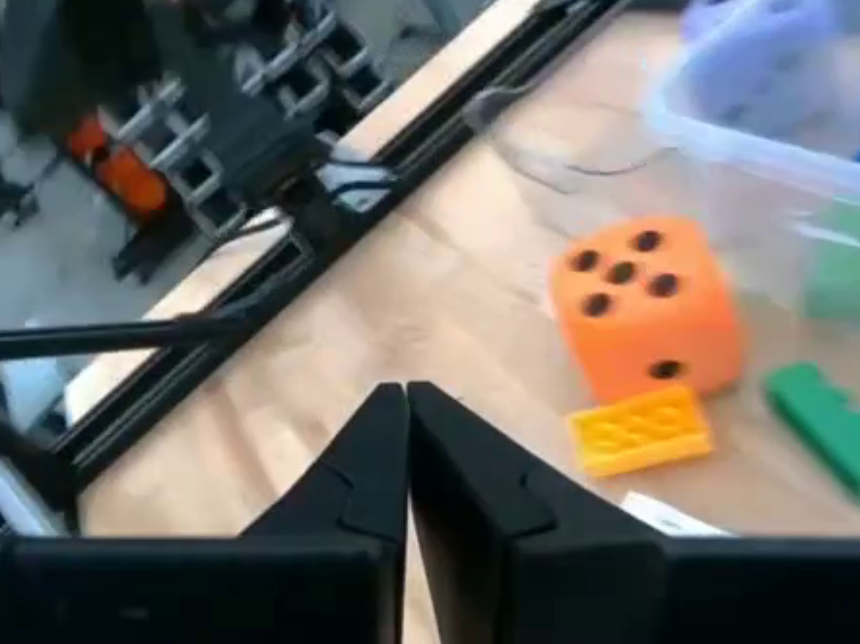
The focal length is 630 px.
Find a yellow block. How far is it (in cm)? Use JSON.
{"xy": [643, 427], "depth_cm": 33.7}
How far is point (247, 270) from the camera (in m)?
0.66
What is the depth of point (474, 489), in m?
0.07
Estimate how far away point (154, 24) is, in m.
0.19
